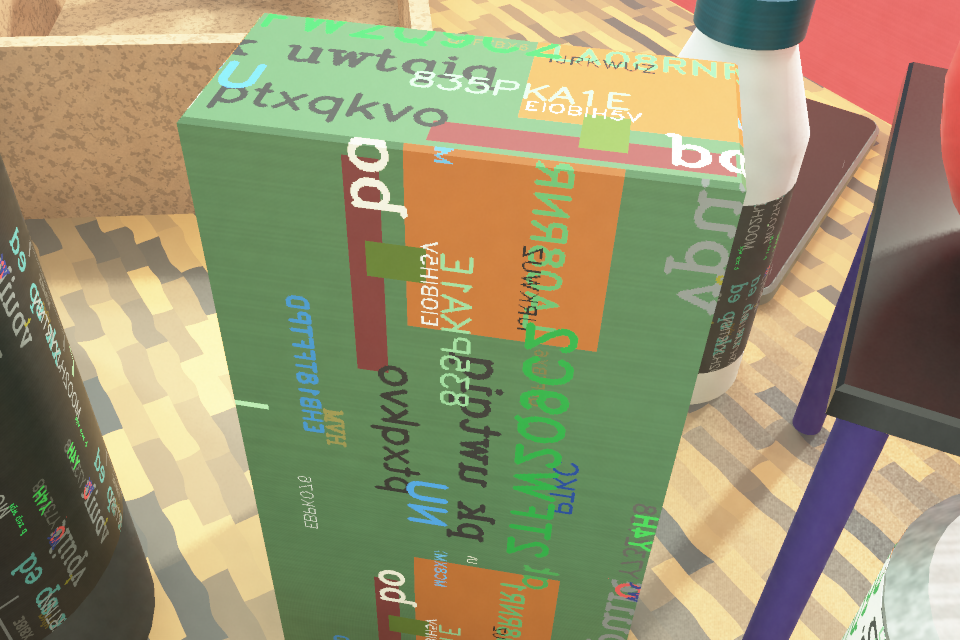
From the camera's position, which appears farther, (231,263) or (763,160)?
(763,160)

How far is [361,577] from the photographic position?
22.2cm

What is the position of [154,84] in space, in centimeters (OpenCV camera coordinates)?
(-12.1, -8.7, 35.2)

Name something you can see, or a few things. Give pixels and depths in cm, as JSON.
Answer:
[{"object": "box", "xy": [461, 315], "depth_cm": 16.1}]

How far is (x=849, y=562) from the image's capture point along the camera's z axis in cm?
27.7

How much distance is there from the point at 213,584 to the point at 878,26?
2.582 ft

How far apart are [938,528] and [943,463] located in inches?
7.99

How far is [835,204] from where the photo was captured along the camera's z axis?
41.2 centimetres

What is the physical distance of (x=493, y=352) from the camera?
16.6cm

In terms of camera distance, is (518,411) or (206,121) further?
(518,411)

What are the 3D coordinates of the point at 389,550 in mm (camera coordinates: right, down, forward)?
(-20, 52, 213)

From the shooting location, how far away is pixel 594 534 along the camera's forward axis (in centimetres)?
19.6

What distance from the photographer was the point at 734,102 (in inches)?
6.04

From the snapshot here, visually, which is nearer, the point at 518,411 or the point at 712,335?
the point at 518,411

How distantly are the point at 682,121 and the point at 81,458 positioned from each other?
0.144m

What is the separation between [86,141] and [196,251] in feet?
0.191

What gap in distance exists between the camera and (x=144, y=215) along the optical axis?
0.390 metres

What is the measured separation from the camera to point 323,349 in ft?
0.567
